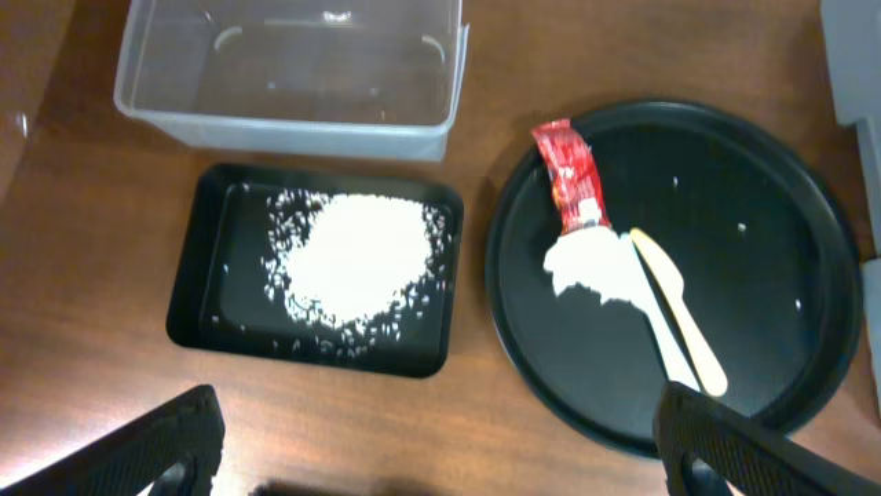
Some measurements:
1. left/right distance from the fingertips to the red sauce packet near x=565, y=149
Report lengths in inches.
right by 4.9 in
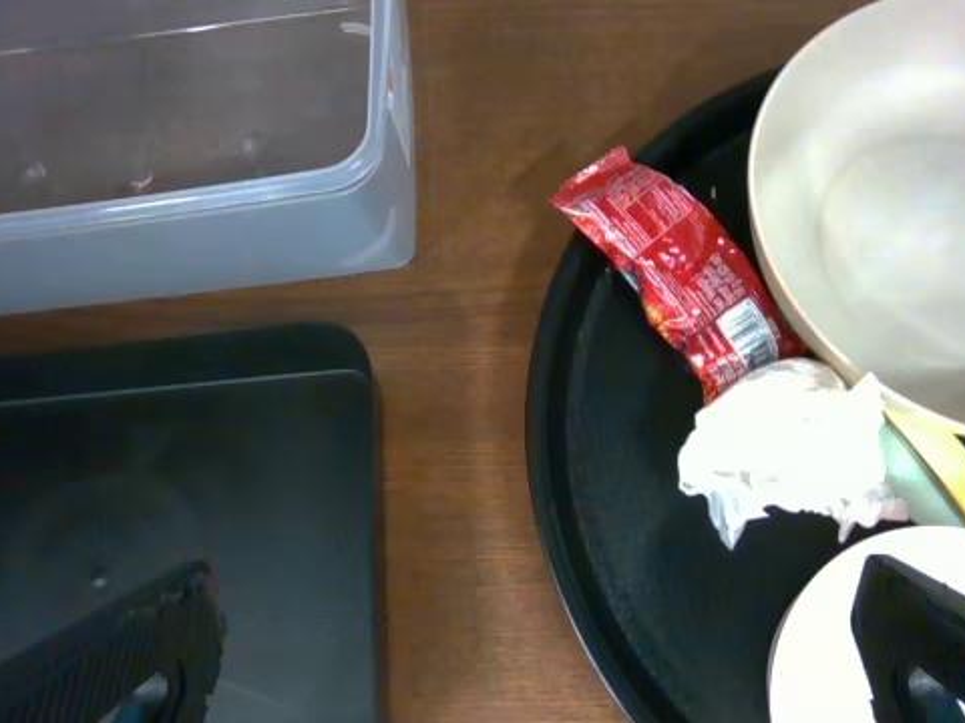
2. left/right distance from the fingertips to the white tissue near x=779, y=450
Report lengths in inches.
right by 3.5 in
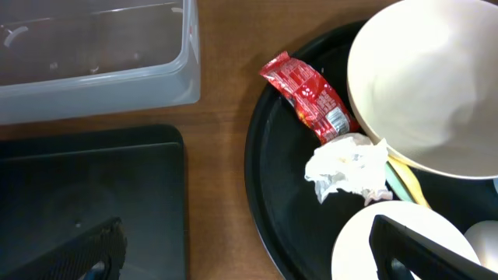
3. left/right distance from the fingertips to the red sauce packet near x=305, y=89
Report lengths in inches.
right by 2.4 in
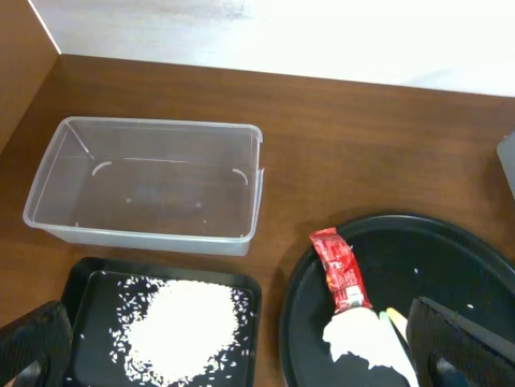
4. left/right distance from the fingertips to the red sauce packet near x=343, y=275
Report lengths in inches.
right by 5.6 in
